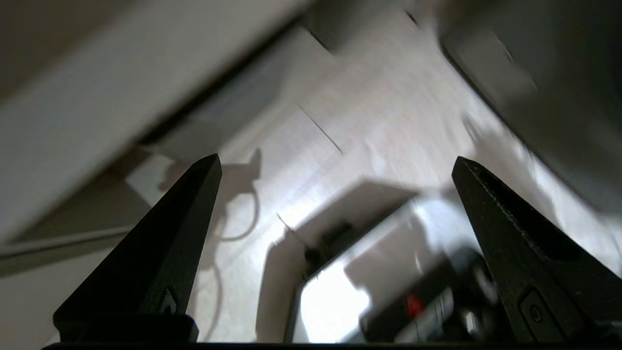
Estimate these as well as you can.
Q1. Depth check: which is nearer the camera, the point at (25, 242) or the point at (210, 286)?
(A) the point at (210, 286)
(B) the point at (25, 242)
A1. (B)

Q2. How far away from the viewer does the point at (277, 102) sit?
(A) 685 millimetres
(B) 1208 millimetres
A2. (A)

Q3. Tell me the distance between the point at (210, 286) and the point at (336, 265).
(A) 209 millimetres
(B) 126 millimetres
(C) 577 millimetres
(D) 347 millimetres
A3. (D)

